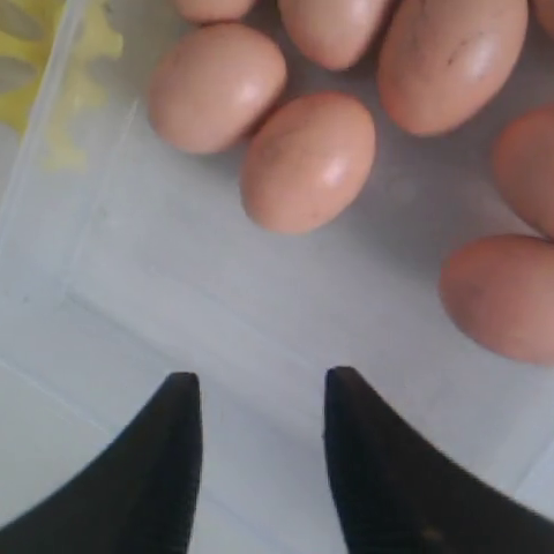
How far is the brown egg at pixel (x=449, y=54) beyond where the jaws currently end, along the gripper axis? 8.9 cm.
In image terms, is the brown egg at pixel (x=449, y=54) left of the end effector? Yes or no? No.
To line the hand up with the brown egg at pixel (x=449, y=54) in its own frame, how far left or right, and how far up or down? Right: 6.1 cm, then up: 6.9 cm.
